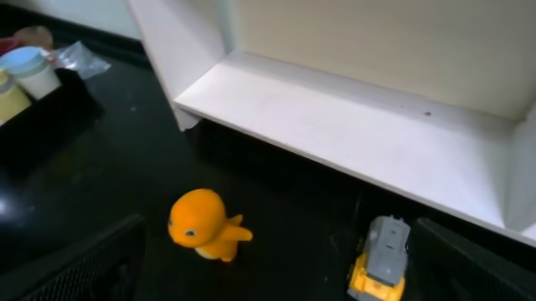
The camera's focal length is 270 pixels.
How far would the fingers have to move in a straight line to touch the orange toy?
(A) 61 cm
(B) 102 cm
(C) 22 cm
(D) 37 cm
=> C
